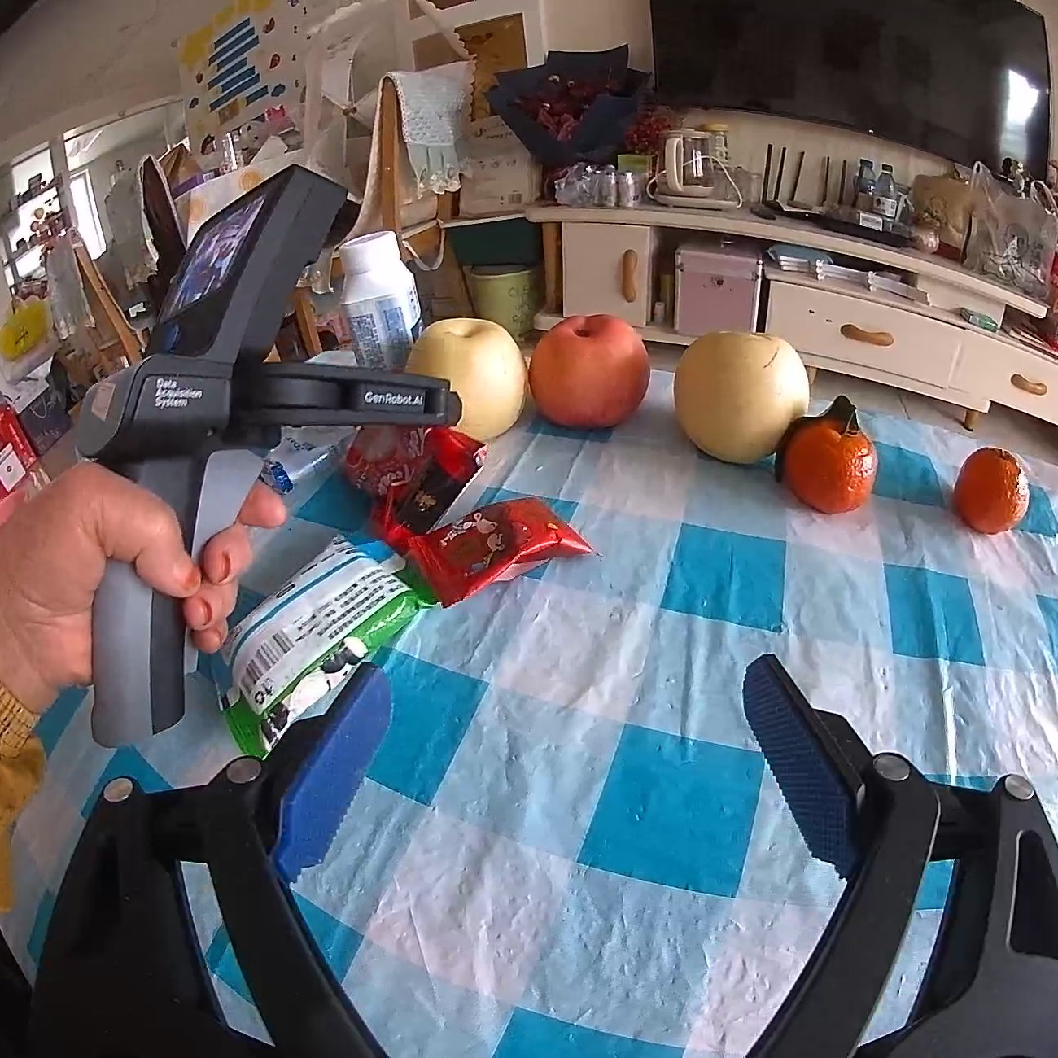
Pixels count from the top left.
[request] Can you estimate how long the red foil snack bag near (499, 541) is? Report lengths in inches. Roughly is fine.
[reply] Probably 3 inches.
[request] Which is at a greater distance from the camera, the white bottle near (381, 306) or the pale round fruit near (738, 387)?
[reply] The white bottle is further.
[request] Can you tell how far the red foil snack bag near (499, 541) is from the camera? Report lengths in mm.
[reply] Looks like 215 millimetres.
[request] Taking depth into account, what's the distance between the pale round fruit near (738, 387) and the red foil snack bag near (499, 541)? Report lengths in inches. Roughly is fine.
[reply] Straight line: 6 inches.
